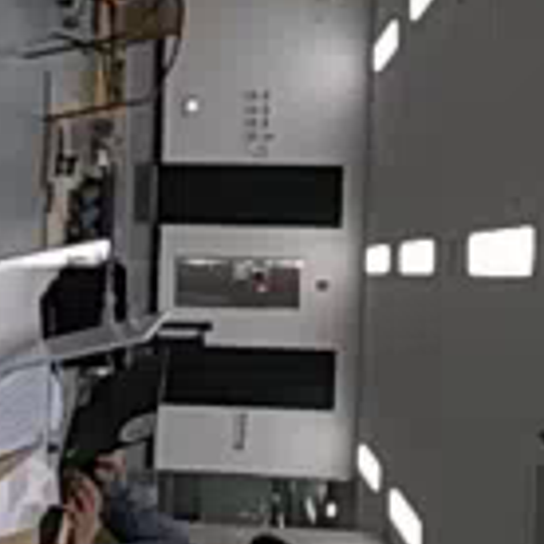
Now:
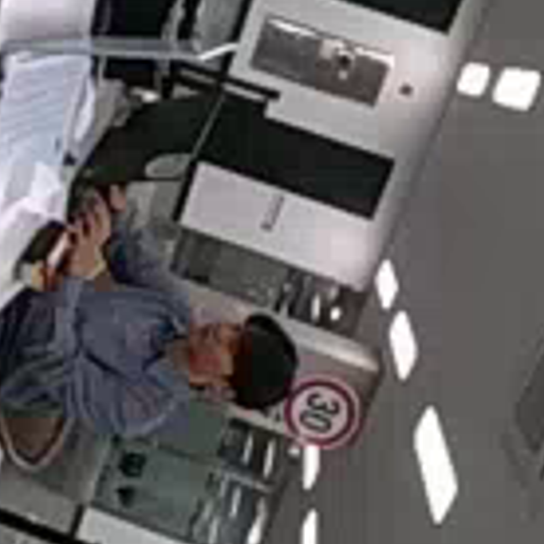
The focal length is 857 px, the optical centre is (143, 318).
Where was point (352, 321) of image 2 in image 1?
[349, 512]
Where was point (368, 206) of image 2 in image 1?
[326, 399]
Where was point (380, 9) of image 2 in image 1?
[275, 224]
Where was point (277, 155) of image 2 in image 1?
[227, 377]
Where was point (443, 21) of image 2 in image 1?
[333, 217]
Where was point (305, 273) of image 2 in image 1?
[289, 480]
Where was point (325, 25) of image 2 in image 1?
[231, 251]
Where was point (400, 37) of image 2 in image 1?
[300, 242]
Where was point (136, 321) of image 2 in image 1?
out of view
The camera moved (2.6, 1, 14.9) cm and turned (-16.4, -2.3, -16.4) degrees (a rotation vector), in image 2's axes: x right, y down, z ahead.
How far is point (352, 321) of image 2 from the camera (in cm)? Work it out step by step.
Same point in image 1: (349, 512)
Lens distortion: small
With the camera's turn undone = (349, 512) rotated by (16.4, 2.3, 16.4) degrees = (351, 321)
Shift in x = 351 - 352 = -1 px, too small to triangulate
Estimated depth ≈ 877.4 cm
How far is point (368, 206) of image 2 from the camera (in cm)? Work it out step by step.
Same point in image 1: (326, 399)
Lens distortion: small
With the camera's turn undone = (326, 399) rotated by (16.4, 2.3, 16.4) degrees = (368, 209)
Shift in y = 209 - 206 = 3 px, too small to triangulate
Estimated depth ≈ 839.3 cm
